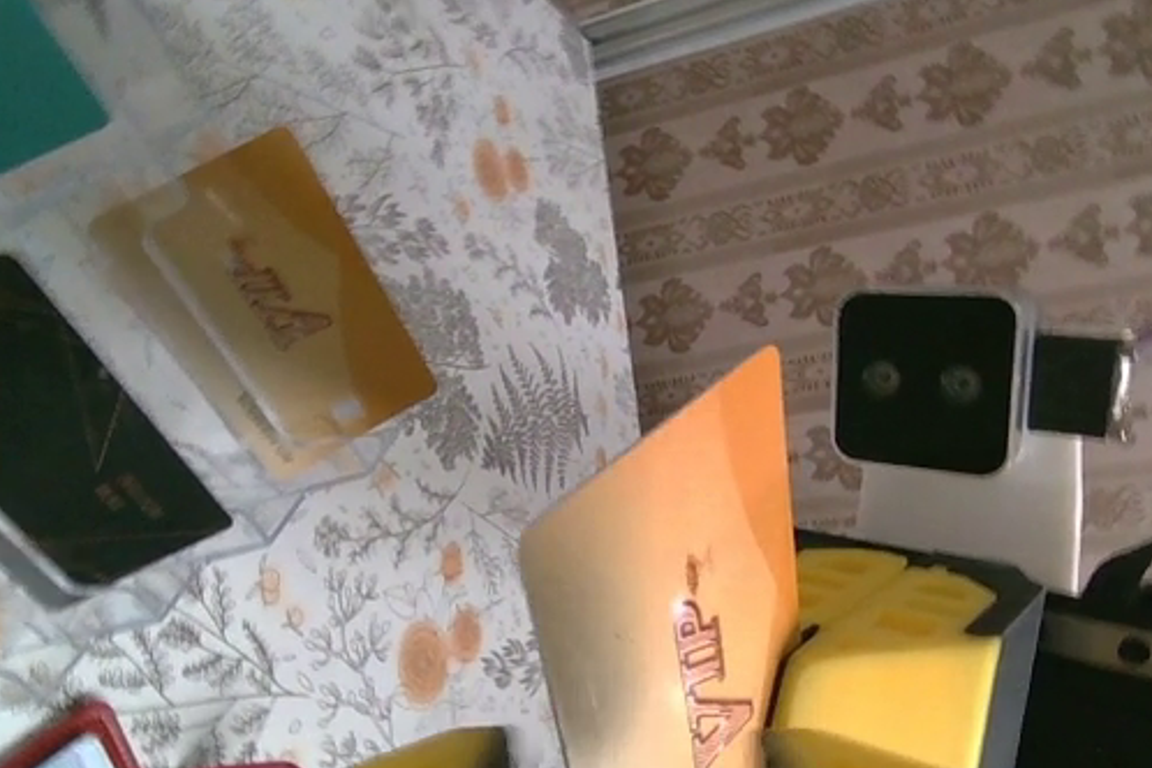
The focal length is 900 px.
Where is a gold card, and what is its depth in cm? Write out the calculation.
Position in the image: (250, 274)
Opposite edges: (186, 174), (341, 440)
Size in the image = √((341 − 186)² + (440 − 174)²) = 308 px
Actual size ≈ 8.2 cm
Depth = focal length × actual size ÷ size in the image = 900 × 8.2 ÷ 308 = 24.0 cm
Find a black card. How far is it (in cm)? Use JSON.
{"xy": [3, 385], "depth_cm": 20.4}
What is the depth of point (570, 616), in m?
0.09
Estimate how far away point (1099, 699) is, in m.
0.19
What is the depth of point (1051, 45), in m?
0.70
